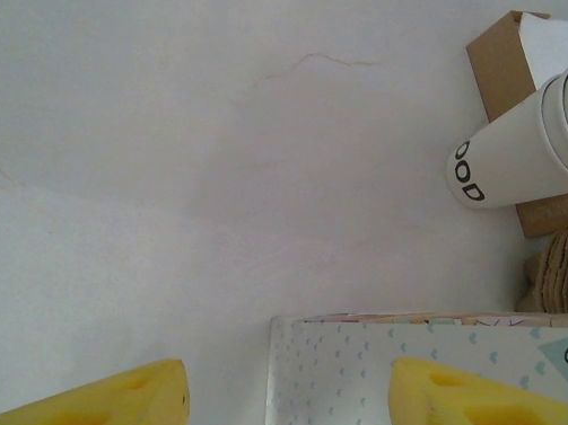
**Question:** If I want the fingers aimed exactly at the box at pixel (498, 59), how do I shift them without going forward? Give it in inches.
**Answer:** right 7.9 and up 1.0

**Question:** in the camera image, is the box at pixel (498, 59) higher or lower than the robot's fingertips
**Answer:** higher

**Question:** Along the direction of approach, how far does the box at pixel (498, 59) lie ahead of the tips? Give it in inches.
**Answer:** 14.7

